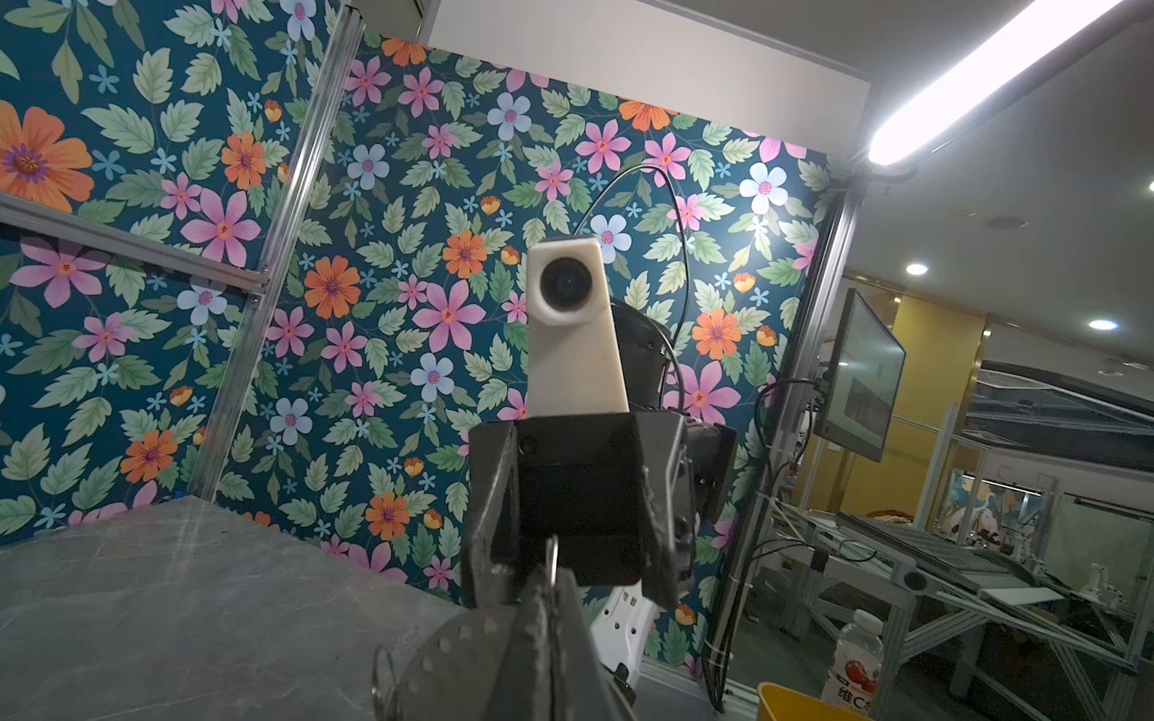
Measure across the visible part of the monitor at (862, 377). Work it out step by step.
True size ≈ 20.3 cm
Opposite edges: (846, 448), (877, 316)
Apparent size = √((877 − 846)² + (448 − 316)²) = 136 px
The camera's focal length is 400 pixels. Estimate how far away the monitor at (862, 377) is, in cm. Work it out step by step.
Depth = focal length × true size / apparent size = 400 × 20.3 / 136 = 59.7 cm
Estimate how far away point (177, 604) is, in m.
0.51
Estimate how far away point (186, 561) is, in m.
0.59
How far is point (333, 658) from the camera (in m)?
0.52
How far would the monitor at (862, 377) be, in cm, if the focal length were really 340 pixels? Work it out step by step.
Depth = focal length × true size / apparent size = 340 × 20.3 / 136 = 50.8 cm
